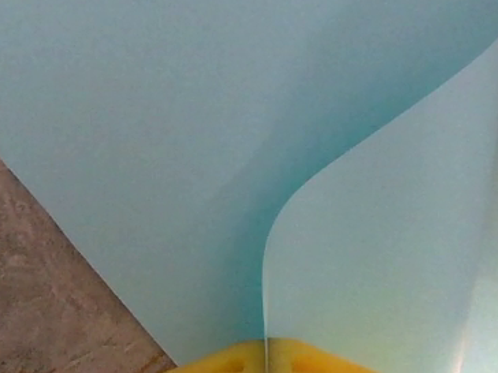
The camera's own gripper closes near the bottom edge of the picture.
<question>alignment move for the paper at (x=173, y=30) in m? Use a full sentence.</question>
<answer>The sideways and vertical offset from the gripper's axis to the paper at (x=173, y=30) is 0.017 m to the left and 0.053 m up.</answer>
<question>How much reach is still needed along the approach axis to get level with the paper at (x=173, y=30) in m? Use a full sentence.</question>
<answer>Measured along the approach axis, the fingertips are short of the paper at (x=173, y=30) by 0.028 m.</answer>
